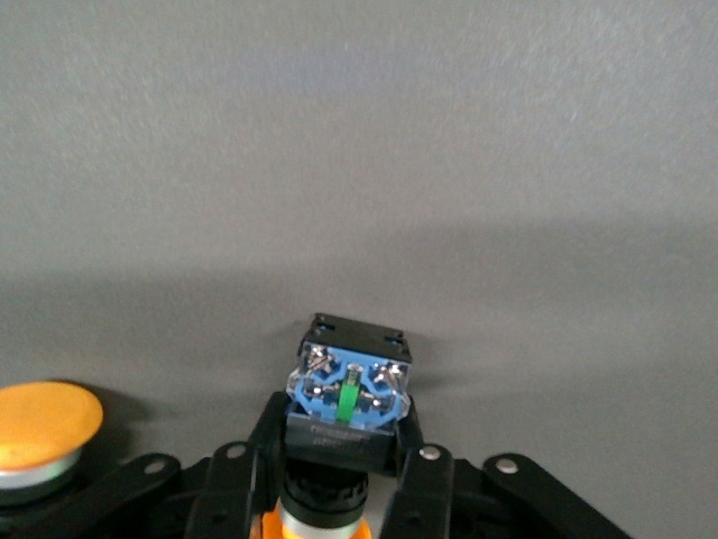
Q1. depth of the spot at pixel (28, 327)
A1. 0.151 m

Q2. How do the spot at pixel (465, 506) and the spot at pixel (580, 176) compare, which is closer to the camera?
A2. the spot at pixel (465, 506)

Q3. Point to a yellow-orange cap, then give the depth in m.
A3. (47, 426), 0.134 m

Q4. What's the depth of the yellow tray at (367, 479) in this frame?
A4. There isn't a yellow tray in this view.

